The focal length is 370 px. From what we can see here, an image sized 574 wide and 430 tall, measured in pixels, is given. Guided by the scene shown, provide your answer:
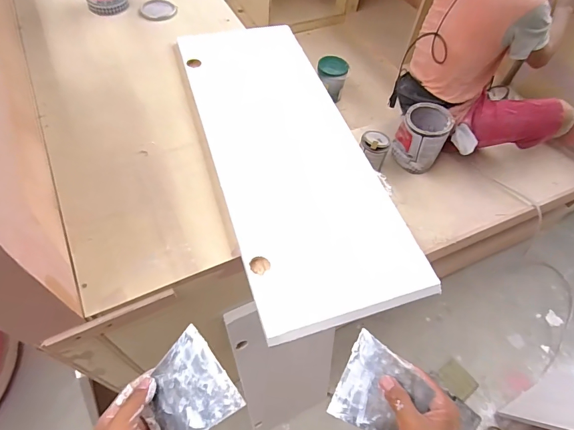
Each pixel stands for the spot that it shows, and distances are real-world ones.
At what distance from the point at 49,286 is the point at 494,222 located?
1.312 meters

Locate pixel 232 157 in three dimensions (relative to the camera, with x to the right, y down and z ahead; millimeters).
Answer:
(-105, -111, 725)

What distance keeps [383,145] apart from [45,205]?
1032 mm

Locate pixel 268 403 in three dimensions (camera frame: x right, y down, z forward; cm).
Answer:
(-6.4, 67.1, 133.0)

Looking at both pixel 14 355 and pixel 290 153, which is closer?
pixel 290 153

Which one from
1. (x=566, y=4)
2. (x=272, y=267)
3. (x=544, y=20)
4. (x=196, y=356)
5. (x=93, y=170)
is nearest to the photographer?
(x=196, y=356)

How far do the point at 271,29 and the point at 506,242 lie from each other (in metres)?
1.206

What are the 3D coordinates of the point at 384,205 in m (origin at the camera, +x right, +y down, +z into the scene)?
(0.178, -0.018, 0.682)

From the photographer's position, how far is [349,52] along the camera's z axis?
235.0 centimetres

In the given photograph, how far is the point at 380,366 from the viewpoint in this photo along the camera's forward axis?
439 mm

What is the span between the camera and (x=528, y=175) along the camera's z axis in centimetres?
141.6

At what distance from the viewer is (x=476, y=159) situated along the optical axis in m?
1.437

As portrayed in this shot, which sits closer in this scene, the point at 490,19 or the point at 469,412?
the point at 490,19

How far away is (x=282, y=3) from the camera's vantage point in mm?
2326

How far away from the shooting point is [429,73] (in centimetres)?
130.4

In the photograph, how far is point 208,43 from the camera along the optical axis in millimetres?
911

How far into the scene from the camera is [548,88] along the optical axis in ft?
5.142

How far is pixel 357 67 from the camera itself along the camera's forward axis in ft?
7.461

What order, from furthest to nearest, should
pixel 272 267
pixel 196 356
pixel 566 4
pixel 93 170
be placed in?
pixel 566 4
pixel 93 170
pixel 272 267
pixel 196 356

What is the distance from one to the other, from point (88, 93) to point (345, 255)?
64.5 centimetres

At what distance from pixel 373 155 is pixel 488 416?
1079mm

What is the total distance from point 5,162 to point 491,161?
1488 millimetres

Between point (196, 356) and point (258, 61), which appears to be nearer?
point (196, 356)
